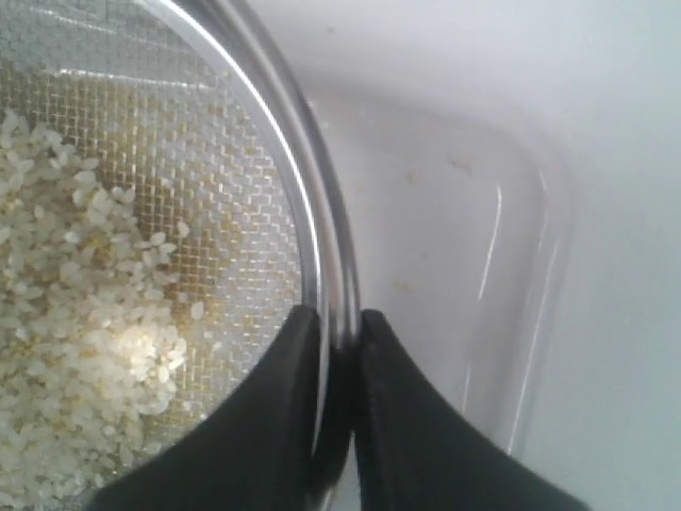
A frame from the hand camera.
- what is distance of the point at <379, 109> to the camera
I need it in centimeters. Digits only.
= 15.5
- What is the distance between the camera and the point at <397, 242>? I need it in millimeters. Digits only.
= 155
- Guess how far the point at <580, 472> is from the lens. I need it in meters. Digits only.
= 0.156
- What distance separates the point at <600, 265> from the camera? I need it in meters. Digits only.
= 0.156
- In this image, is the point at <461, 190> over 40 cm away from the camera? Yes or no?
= No.
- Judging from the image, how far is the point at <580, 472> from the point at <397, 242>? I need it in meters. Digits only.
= 0.086
